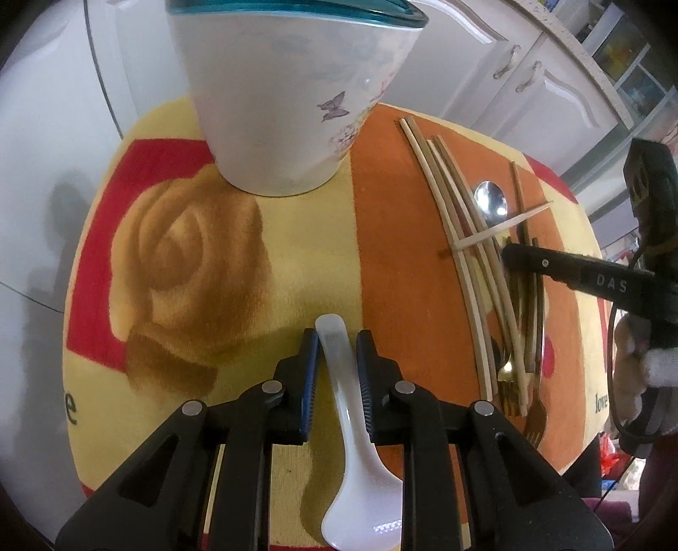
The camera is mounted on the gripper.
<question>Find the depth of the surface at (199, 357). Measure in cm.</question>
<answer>11.3</answer>
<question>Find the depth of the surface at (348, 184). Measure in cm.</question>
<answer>16.8</answer>
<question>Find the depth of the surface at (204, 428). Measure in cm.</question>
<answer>6.2</answer>
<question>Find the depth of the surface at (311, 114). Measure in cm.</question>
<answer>9.1</answer>
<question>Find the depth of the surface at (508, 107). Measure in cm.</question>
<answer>42.4</answer>
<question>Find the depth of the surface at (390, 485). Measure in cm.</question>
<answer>10.5</answer>
